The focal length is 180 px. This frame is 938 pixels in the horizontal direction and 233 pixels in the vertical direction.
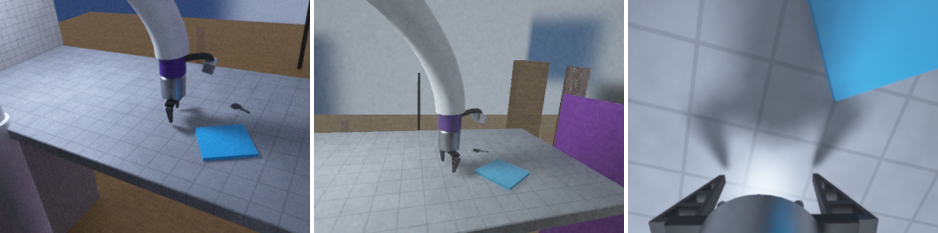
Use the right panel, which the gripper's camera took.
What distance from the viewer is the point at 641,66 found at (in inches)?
4.80

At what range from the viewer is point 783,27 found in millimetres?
118

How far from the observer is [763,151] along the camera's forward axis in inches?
5.49

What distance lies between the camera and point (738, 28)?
117mm

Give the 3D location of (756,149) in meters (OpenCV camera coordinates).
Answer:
(-0.020, 0.025, 0.139)

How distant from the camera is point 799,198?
15.1 cm

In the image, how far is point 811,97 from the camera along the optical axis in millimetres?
130

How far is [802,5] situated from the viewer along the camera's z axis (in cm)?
11.5

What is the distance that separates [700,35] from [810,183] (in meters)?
0.14

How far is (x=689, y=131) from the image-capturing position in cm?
13.4

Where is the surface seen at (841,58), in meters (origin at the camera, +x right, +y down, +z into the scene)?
(0.037, -0.036, 0.116)

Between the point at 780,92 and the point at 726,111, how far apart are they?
0.04m

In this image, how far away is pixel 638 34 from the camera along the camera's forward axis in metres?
0.12

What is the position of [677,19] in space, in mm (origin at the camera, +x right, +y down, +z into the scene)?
(-67, -61, 115)
